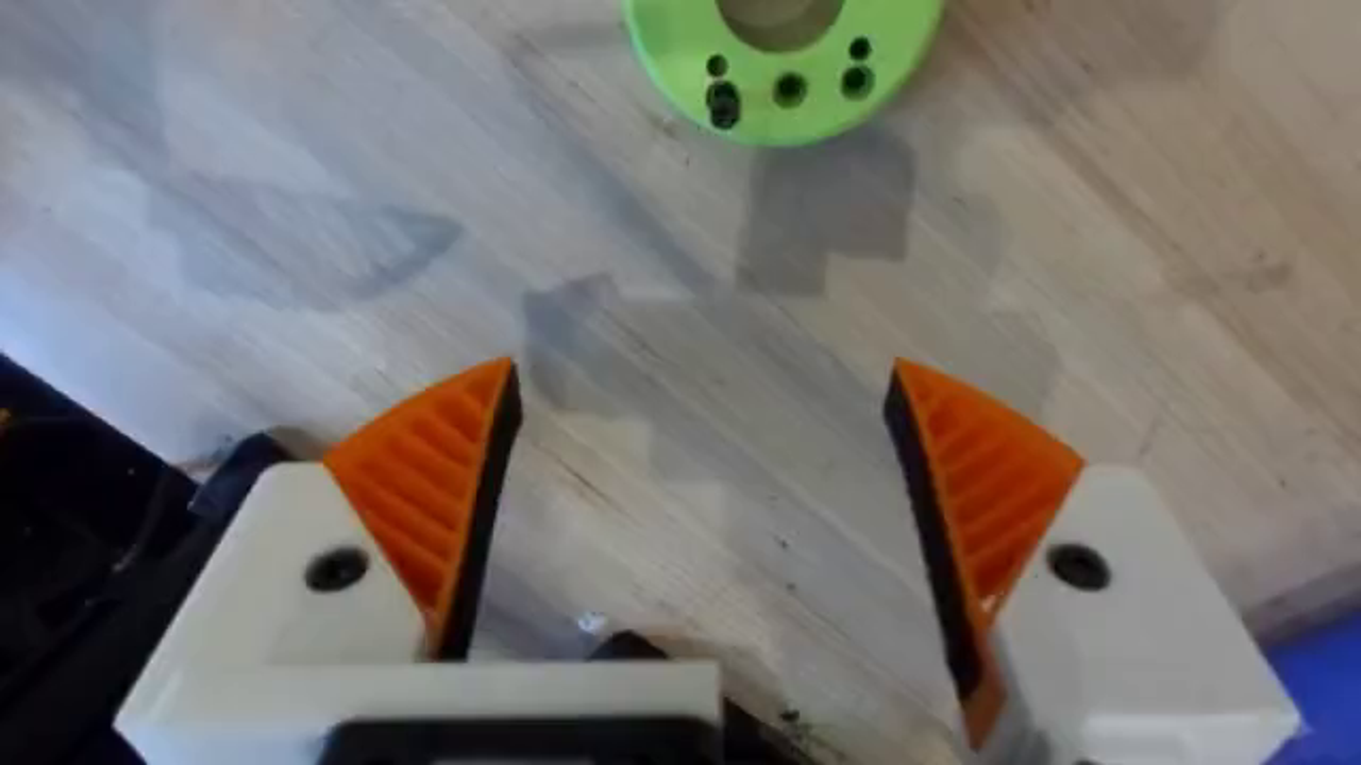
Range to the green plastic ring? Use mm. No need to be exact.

226

